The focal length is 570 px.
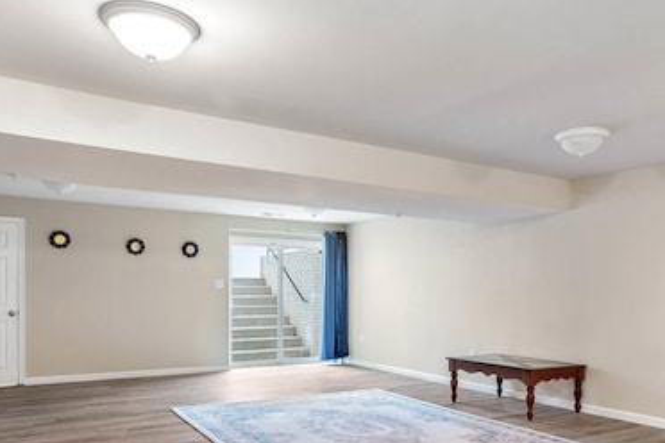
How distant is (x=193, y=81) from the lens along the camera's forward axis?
3.32 metres

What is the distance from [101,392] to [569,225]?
5.38m

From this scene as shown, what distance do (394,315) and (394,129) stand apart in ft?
14.9

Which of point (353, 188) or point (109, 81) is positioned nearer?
point (109, 81)

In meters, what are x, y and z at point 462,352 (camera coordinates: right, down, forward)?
(1.60, 1.61, 6.79)

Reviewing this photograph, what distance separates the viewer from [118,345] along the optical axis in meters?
7.73

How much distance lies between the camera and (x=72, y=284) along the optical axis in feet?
24.9

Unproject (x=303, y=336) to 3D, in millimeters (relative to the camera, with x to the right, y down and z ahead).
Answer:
(-475, 1974, 9697)

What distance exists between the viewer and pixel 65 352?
24.4 ft

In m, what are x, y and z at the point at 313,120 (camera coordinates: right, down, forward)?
(-0.11, -0.65, 3.94)

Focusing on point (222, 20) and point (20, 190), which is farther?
point (20, 190)

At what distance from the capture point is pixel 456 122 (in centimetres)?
385

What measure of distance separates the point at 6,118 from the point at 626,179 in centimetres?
470

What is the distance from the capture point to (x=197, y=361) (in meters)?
8.21

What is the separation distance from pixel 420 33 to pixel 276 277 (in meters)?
7.56

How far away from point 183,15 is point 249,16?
0.27m

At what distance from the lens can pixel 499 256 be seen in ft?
20.8

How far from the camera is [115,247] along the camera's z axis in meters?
7.88

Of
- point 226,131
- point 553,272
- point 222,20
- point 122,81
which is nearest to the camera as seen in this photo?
point 222,20

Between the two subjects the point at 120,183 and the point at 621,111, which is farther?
the point at 120,183

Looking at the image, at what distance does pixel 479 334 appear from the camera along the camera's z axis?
21.4 ft

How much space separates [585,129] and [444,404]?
3.08 m

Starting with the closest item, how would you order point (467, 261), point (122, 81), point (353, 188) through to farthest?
point (122, 81), point (353, 188), point (467, 261)
